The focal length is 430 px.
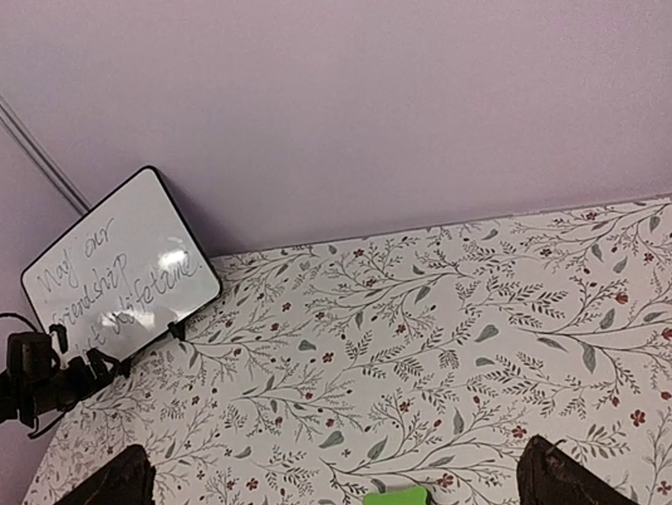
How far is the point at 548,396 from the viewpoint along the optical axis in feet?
1.314

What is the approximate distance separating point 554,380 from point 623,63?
37.8 cm

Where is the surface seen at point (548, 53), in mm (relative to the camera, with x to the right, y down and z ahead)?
(251, -234, 425)

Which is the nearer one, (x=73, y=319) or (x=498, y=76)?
(x=498, y=76)

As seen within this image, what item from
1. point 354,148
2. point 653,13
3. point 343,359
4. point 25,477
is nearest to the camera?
point 653,13

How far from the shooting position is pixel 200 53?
21.67 inches

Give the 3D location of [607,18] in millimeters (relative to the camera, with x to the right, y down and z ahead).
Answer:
(307, -264, 366)

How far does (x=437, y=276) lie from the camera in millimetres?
588

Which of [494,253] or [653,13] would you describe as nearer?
[653,13]

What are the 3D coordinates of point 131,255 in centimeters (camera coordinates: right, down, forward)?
(-39.3, 0.6, 75.9)

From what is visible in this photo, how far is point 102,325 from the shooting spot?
0.759 m

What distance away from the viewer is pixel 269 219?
30.69 inches

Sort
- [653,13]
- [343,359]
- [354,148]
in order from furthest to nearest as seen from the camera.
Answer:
[354,148] → [343,359] → [653,13]

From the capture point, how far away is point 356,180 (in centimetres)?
65.6

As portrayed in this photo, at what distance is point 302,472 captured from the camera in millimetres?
466

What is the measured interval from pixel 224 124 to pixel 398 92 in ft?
0.931

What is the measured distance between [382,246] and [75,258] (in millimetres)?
611

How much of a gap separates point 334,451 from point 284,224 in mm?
430

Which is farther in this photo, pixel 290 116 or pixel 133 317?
pixel 133 317

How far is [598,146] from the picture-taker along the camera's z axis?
0.487 metres

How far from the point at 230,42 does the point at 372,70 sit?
200 millimetres

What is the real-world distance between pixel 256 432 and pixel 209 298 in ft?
0.963

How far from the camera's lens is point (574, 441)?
1.157 feet
